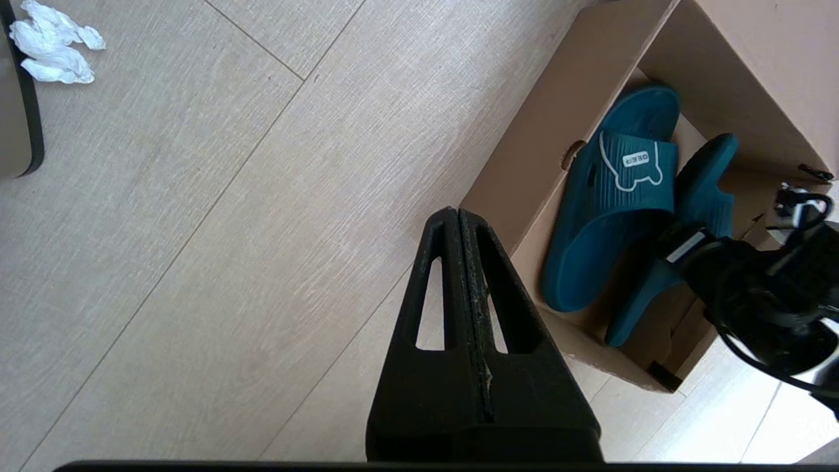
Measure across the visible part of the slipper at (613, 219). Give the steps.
Actual size ≈ 24.7 cm
Opposite edges: (592, 301), (648, 85)
Apparent size = sqrt((648 - 592)^2 + (301 - 85)^2) = 223 px
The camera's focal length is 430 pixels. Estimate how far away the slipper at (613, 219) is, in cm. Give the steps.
Distance from the camera = focal length * actual size / apparent size = 430 * 24.7 / 223 = 47.6 cm
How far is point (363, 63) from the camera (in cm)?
36.9
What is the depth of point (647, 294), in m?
0.487
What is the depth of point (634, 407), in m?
0.666
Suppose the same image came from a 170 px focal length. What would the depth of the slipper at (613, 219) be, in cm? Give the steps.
Distance from the camera = focal length * actual size / apparent size = 170 * 24.7 / 223 = 18.8 cm
